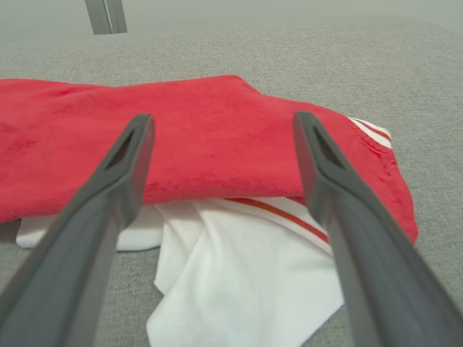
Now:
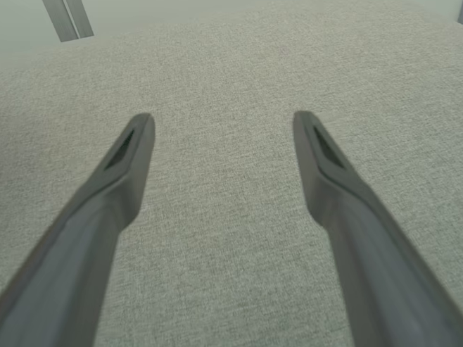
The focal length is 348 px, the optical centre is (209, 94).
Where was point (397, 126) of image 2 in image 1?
[458, 183]
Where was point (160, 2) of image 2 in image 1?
[198, 4]
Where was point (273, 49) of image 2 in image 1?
[322, 75]
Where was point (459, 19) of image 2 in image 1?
out of view
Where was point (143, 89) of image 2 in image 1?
hidden
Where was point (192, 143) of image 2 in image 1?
hidden
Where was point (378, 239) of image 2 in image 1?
on the gripper
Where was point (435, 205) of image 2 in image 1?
out of view
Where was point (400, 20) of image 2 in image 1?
[458, 60]
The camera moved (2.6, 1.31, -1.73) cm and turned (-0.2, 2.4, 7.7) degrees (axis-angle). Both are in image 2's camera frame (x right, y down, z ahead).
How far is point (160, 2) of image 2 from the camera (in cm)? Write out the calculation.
Match in image 1: (198, 4)
Lens distortion: small
Without the rotation = (198, 4) rotated by (0.2, -2.4, -7.7) degrees = (171, 6)
Disparity in x = 171 - 160 = 11 px
Pixels from centre = 171 - 209 = -38 px
Depth = (focal length · move right - pixels from centre · move ahead) / disparity = (348 · 2.6 - (-38) · (-1.73)) / 11 = (904.8 - 65.74) / 11 = 839.06 / 11 = 76.3 cm
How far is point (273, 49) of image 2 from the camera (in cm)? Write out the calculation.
Match in image 1: (322, 75)
Lens distortion: small
Without the rotation = (322, 75) rotated by (0.2, -2.4, -7.7) degrees = (303, 60)
Disparity in x = 303 - 273 = 30 px
Pixels from centre = 303 - 209 = 94 px
Depth = (focal length · move right - pixels from centre · move ahead) / disparity = (348 · 2.6 - 94 · (-1.73)) / 30 = (904.8 - (-162.62)) / 30 = 1067.42 / 30 = 35.6 cm
